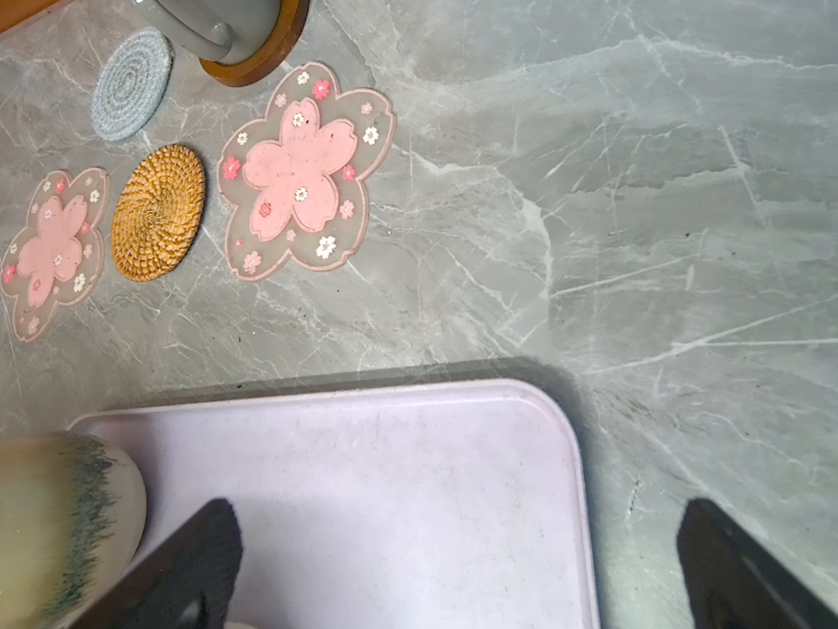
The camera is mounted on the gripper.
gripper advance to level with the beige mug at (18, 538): 0.09 m
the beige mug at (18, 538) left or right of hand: left
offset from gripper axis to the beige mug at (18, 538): left by 0.22 m, down by 0.14 m
